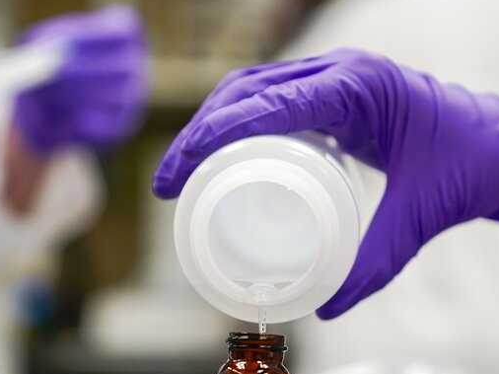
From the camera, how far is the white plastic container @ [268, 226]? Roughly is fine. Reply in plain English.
The z-distance from the camera to the white plastic container @ [268, 226] is 63 cm.
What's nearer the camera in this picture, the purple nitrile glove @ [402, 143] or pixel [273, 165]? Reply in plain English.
Comparing how far the purple nitrile glove @ [402, 143] and pixel [273, 165] are from the camera, the nearer is pixel [273, 165].
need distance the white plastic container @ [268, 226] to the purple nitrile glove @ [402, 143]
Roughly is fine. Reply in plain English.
From the white plastic container @ [268, 226] to the purple nitrile glove @ [402, 143] it is 10 cm.
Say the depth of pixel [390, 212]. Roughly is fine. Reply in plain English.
The distance between the lens and pixel [390, 212] is 69 cm.
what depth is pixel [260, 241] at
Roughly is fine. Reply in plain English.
Judging by eye, pixel [260, 241] is 63 cm from the camera.
